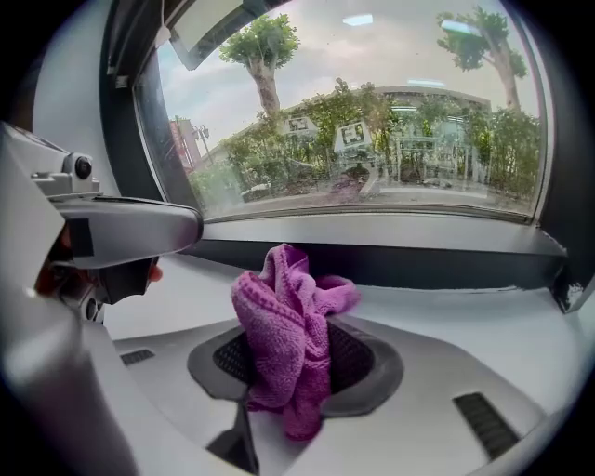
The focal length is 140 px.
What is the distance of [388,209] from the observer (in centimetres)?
15.1

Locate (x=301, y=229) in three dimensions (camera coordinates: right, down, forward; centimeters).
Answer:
(0.5, -1.4, 16.0)

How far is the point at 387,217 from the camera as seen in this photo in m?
0.139

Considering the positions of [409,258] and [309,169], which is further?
[309,169]

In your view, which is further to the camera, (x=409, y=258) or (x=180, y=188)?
(x=180, y=188)

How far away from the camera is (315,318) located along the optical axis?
83mm

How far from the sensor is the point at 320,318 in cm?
8.5

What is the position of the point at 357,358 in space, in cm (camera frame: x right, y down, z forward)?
(3.3, 6.4, 6.0)

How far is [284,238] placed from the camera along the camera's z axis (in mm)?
150

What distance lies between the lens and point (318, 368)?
71mm

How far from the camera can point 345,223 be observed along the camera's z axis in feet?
0.486

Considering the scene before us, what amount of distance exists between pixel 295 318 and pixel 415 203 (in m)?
0.185

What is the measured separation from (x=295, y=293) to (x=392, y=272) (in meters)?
0.090

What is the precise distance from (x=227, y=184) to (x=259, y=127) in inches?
5.14

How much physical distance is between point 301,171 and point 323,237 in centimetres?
11.1

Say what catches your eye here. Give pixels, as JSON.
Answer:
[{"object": "purple cloth", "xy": [283, 316]}]

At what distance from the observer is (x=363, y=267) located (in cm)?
11.9

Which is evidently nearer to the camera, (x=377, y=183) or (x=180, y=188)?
(x=377, y=183)
